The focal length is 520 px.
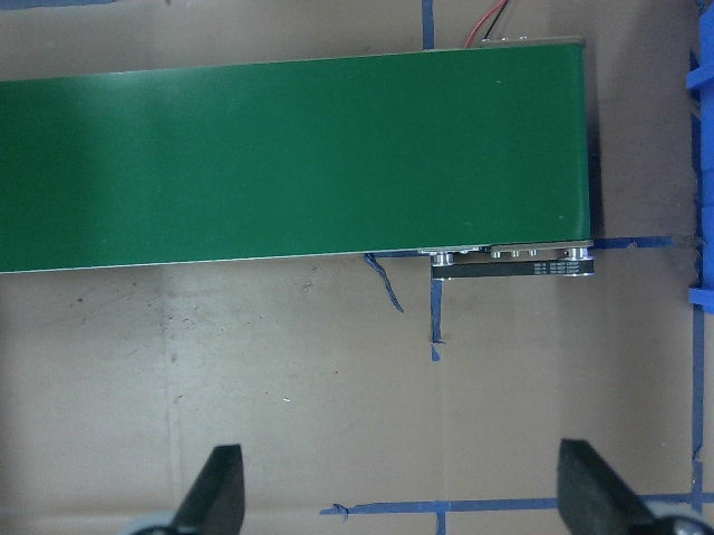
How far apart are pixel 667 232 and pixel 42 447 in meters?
0.61

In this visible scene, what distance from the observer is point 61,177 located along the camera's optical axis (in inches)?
16.09

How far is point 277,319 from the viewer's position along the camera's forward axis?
0.48 metres

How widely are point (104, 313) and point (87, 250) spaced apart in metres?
0.10

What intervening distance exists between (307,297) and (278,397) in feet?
0.32

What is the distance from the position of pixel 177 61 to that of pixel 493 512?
0.51 metres

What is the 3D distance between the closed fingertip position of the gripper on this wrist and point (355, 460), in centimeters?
34.9

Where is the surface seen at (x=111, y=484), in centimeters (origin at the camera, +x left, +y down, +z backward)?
(23.6, 20.6, -49.2)

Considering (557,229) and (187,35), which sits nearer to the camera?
(557,229)

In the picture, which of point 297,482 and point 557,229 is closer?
point 557,229

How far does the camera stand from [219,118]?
40.3 centimetres

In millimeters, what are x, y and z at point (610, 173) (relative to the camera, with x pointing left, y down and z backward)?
(-226, -85, -467)

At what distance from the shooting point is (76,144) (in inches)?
16.04

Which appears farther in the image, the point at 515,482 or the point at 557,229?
the point at 515,482

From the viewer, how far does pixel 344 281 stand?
1.565 ft

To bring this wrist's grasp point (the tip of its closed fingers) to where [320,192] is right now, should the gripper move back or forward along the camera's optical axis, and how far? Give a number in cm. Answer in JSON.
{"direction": "forward", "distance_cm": 24.4}

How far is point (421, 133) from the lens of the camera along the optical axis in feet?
1.31

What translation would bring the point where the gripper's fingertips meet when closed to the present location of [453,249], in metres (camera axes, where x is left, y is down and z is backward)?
(-0.061, -0.072, -0.243)

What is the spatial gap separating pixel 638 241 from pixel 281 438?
1.229ft

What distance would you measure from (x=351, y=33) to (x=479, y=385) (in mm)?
340

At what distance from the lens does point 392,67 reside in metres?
0.40

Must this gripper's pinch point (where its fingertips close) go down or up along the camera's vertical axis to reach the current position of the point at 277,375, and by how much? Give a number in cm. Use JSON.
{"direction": "down", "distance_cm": 4.3}

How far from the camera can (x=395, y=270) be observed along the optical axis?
476 millimetres

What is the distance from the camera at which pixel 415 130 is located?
1.315 feet

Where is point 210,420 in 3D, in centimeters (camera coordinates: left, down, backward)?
(14.0, 14.4, -48.7)
